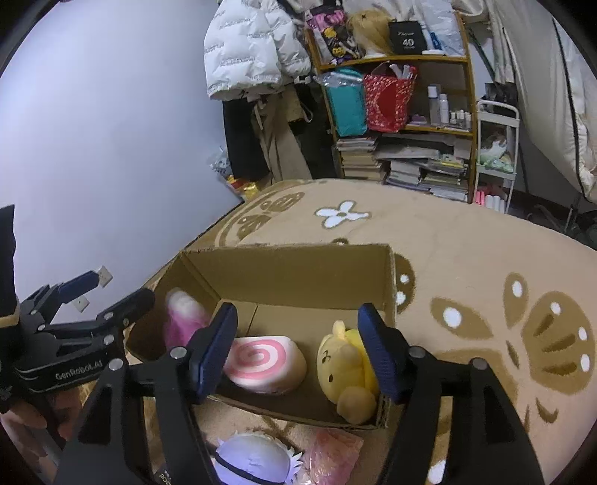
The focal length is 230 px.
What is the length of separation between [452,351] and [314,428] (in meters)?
0.165

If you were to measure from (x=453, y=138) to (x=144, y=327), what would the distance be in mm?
1174

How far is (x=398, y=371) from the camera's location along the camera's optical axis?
2.48 inches

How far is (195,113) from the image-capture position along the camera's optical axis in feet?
3.277

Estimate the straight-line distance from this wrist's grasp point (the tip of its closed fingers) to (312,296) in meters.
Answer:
0.133

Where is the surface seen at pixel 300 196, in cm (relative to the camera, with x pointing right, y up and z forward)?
(0.5, 12.3, 54.3)

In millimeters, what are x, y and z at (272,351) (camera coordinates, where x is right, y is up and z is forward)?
(-23, -97, 199)

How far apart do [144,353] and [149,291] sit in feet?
0.366

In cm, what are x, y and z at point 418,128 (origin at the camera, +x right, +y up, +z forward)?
(51.3, 51.0, 79.1)

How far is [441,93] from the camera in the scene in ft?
2.283

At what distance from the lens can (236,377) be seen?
18.4 cm

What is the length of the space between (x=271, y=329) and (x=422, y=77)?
117.2cm

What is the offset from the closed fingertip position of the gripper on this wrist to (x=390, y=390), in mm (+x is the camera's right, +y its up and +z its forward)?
(30, -11, -67)

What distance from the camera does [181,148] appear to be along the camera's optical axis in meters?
1.019

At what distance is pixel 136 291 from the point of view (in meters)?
0.135

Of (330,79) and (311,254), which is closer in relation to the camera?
(311,254)

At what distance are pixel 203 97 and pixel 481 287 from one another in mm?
1390

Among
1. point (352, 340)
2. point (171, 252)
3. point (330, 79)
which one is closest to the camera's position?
point (352, 340)

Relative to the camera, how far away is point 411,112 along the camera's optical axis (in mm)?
852

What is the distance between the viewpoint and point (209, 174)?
1.188m

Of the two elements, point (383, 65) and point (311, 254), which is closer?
point (311, 254)

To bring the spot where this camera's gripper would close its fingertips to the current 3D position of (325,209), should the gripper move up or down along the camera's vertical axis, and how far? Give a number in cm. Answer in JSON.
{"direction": "up", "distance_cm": 11.3}

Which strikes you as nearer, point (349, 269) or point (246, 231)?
point (349, 269)

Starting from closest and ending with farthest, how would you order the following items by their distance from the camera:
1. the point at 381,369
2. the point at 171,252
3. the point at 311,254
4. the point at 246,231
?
the point at 381,369
the point at 311,254
the point at 246,231
the point at 171,252

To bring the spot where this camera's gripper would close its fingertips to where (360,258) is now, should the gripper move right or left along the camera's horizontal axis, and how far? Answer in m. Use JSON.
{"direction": "right", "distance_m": 0.054}

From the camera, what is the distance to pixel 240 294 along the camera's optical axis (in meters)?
0.303

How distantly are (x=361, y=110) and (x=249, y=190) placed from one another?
0.709 meters
